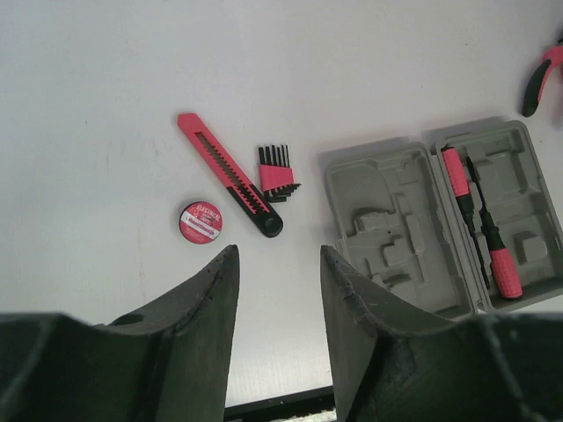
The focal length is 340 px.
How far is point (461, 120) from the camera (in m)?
0.407
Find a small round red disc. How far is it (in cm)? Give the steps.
Pixel: (201, 221)
Edges: (179, 222), (222, 222)
Apparent size = 222 - 179 = 43 px
True size ~ 4.1 cm
Distance = focal length * true size / apparent size = 340 * 4.1 / 43 = 32.4 cm
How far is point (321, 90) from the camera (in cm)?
38.9
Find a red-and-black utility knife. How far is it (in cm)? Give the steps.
Pixel: (230, 174)
Edges: (183, 114), (278, 234)
Apparent size = sqrt((278 - 183)**2 + (234 - 114)**2) = 153 px
True size ~ 15.9 cm
Distance = focal length * true size / apparent size = 340 * 15.9 / 153 = 35.3 cm
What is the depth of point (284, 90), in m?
0.382
